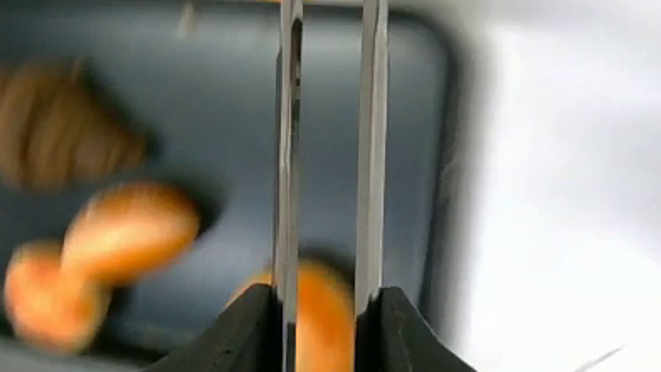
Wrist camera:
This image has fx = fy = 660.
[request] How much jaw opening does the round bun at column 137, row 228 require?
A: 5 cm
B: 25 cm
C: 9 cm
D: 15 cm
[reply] A
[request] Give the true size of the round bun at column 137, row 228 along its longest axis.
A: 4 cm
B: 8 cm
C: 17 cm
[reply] B
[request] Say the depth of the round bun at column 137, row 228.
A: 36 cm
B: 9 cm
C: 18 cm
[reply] A
